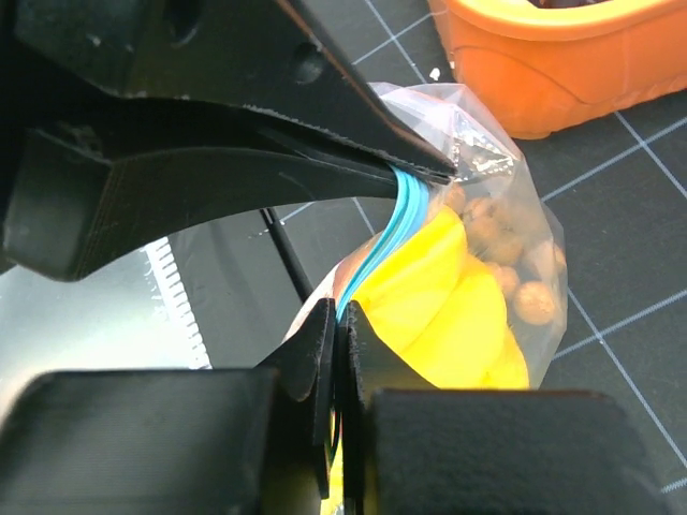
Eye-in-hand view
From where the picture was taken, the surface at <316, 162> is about 4.0 in away.
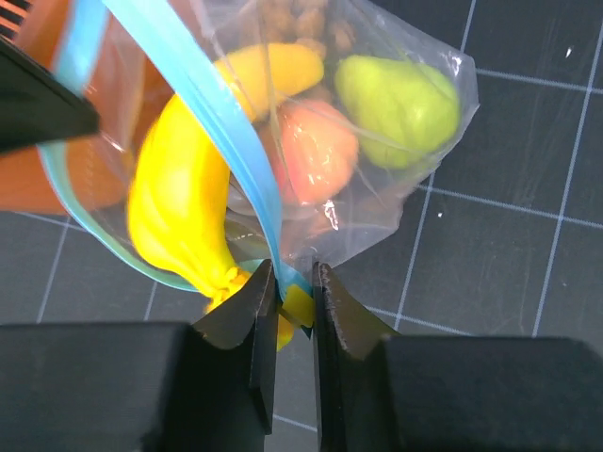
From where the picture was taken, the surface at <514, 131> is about 11.8 in away.
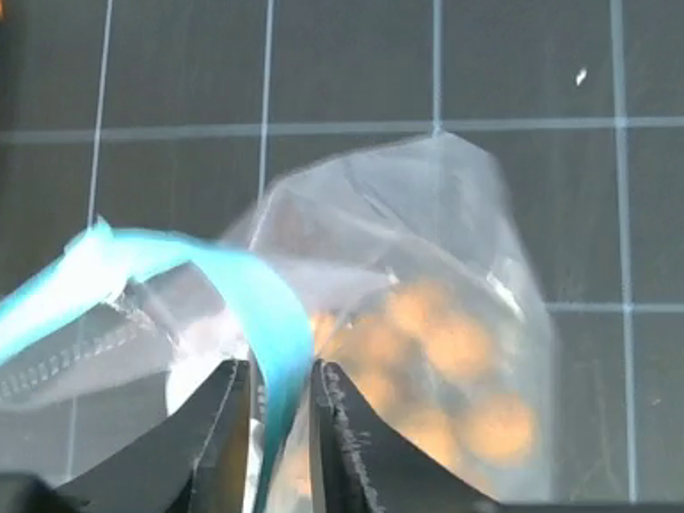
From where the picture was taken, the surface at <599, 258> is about 15.8 in away.
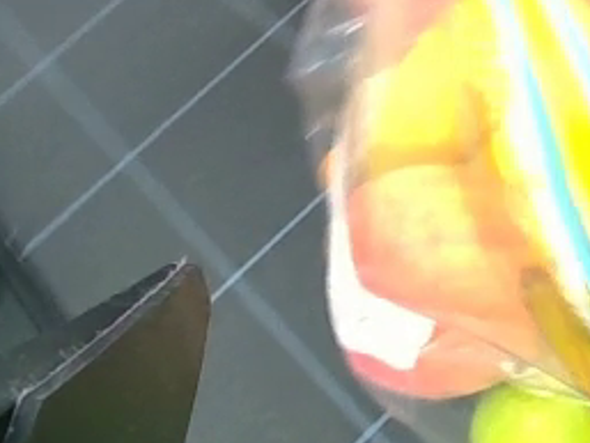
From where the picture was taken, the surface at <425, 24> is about 9.5 in away.
